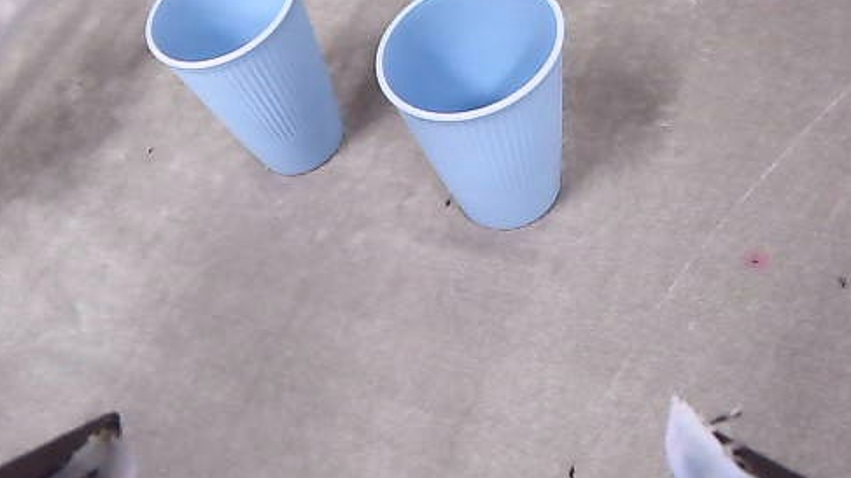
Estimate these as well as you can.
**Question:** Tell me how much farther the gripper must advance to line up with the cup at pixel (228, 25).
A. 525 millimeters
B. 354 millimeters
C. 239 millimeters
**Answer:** B.

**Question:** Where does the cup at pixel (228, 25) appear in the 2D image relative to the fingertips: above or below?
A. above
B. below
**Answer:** A.

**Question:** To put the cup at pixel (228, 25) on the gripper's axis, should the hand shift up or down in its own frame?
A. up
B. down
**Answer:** A.

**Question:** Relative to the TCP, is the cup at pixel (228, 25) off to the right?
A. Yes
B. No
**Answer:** B.

